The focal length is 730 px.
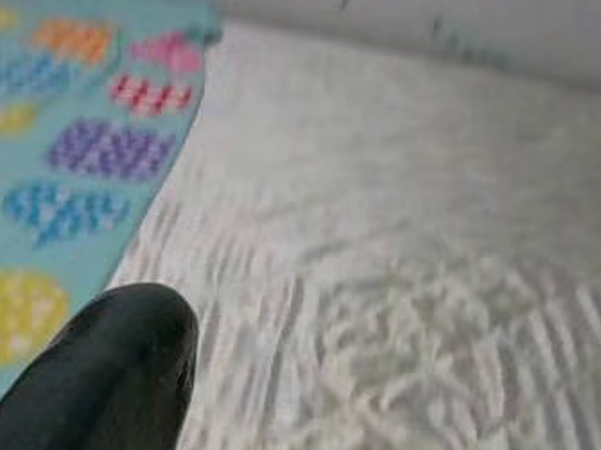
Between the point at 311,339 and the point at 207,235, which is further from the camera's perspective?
the point at 207,235

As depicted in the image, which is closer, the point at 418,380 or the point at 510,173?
the point at 418,380

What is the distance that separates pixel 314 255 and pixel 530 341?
241 mm

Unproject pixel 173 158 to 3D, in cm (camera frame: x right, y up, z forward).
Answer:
(-15.3, 7.9, 92.0)

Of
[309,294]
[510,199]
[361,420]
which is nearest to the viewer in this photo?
[361,420]

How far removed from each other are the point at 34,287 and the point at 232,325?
0.179 meters

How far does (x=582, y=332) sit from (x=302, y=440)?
1.104ft

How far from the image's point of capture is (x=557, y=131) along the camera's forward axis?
1184 millimetres

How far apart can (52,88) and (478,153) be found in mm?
591

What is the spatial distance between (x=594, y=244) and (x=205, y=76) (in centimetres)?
62.8

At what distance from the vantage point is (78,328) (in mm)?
86

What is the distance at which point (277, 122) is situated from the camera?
3.443 ft

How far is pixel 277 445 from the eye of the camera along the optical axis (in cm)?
55.2

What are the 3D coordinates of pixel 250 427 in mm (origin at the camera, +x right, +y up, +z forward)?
(-39, -159, 566)

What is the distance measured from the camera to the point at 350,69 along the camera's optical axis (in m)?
1.278

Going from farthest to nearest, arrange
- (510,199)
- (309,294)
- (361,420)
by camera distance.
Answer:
(510,199) → (309,294) → (361,420)

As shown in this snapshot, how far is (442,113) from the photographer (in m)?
1.178

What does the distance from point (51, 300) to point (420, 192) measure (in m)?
0.470

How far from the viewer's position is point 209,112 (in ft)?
3.444

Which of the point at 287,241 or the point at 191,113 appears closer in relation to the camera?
the point at 287,241

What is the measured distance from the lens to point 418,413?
1.960 feet

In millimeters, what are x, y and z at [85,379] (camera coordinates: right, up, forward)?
(-21, -15, 73)

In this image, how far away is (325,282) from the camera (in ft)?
2.431
